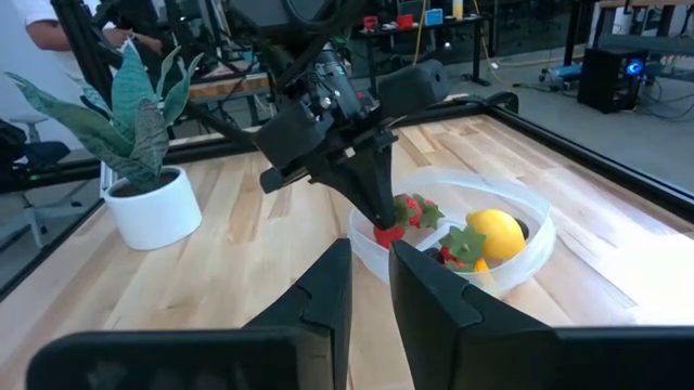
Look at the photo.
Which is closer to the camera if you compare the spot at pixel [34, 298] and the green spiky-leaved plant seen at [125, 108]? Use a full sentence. The spot at pixel [34, 298] and the green spiky-leaved plant seen at [125, 108] differ in depth, and the closer of them is the spot at pixel [34, 298].
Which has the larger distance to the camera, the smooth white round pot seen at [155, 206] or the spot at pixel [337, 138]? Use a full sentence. Out of the smooth white round pot seen at [155, 206] and the spot at pixel [337, 138], the one further from the camera is the smooth white round pot seen at [155, 206].
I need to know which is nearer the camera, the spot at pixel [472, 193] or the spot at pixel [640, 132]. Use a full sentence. Of the two, the spot at pixel [472, 193] and the spot at pixel [640, 132], the one nearest the camera is the spot at pixel [472, 193].
